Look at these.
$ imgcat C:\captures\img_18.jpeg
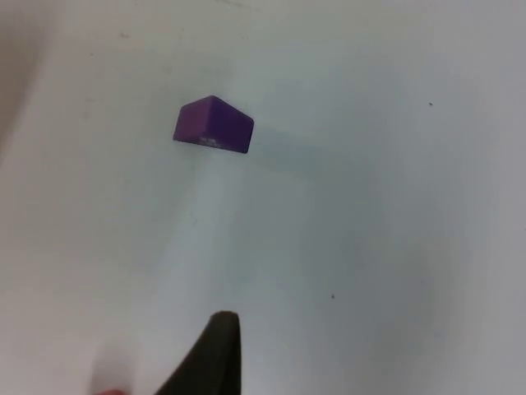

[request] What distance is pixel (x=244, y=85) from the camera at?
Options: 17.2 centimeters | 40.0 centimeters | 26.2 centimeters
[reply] 40.0 centimeters
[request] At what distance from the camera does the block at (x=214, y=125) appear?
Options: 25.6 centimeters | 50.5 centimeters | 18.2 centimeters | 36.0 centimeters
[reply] 36.0 centimeters
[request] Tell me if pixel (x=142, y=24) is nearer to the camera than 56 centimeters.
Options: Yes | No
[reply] Yes
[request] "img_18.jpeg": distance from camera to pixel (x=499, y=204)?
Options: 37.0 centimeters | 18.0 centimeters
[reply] 37.0 centimeters
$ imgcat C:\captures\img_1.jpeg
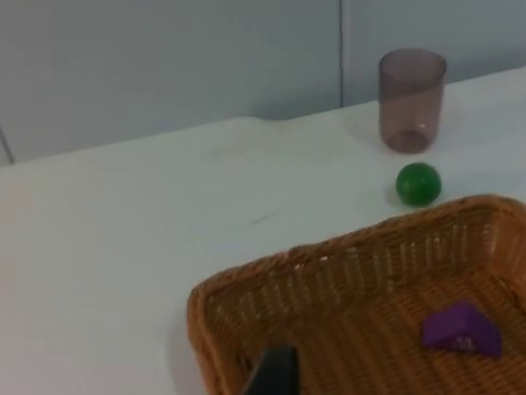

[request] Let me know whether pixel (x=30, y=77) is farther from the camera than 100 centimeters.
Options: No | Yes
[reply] No
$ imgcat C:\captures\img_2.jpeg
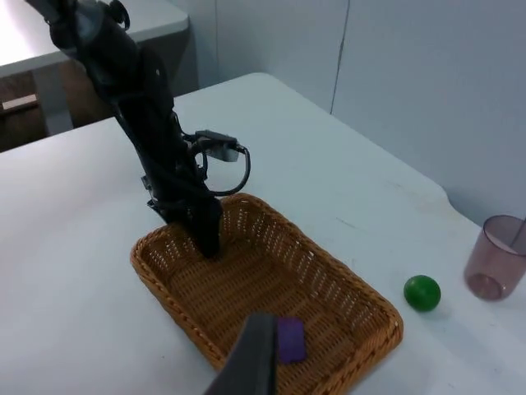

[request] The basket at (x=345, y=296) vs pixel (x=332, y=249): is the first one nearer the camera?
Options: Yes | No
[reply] Yes
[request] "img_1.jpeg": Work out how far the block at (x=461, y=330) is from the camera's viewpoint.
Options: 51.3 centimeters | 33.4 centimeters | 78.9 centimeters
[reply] 51.3 centimeters
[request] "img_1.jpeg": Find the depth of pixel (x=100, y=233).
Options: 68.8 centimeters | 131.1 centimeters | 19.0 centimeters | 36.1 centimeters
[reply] 68.8 centimeters
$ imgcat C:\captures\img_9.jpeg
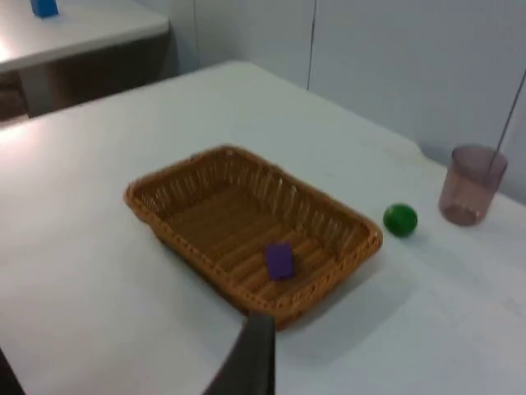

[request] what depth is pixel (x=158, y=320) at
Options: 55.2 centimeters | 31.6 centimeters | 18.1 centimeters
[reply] 55.2 centimeters
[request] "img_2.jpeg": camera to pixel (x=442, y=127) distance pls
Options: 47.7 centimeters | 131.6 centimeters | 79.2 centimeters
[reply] 79.2 centimeters
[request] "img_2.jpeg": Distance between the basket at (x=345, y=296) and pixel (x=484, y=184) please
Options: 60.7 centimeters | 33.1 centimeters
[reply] 33.1 centimeters
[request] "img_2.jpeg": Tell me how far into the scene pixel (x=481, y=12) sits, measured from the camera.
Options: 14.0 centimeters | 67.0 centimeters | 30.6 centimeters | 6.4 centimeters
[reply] 67.0 centimeters
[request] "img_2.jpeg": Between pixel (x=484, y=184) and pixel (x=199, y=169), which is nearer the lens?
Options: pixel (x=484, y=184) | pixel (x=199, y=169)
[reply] pixel (x=199, y=169)
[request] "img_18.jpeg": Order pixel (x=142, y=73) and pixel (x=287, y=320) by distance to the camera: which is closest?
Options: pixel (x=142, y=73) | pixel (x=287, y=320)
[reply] pixel (x=287, y=320)
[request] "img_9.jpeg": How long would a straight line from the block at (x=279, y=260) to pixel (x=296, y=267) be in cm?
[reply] 2.9 centimeters
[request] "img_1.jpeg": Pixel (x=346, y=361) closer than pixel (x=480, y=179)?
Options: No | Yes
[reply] Yes
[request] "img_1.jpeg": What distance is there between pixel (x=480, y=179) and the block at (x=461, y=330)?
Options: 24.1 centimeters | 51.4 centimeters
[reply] 24.1 centimeters
